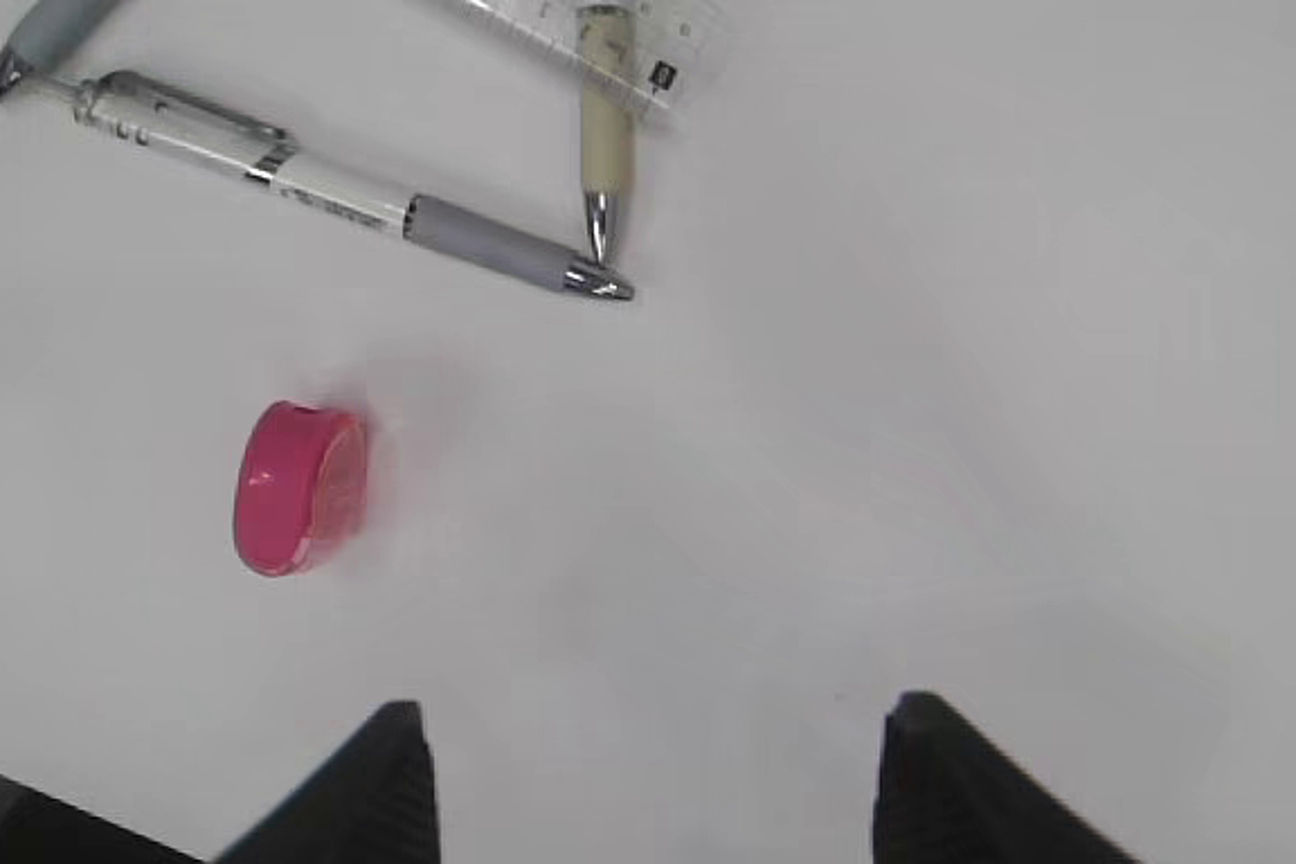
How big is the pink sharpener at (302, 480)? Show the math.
Physical span ~ 3.9 cm
Edges: (292, 574), (310, 409)
Apparent span = sqrt((310 - 292)**2 + (574 - 409)**2) = 166 px
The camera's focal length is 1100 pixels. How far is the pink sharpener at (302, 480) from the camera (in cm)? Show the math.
Depth = focal length * physical span / apparent span = 1100 * 3.9 / 166 = 25.8 cm
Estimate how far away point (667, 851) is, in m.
0.30
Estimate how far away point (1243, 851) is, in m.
0.29
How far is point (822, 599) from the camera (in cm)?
28.5
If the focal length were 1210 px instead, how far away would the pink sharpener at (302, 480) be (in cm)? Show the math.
Depth = focal length * physical span / apparent span = 1210 * 3.9 / 166 = 28.4 cm
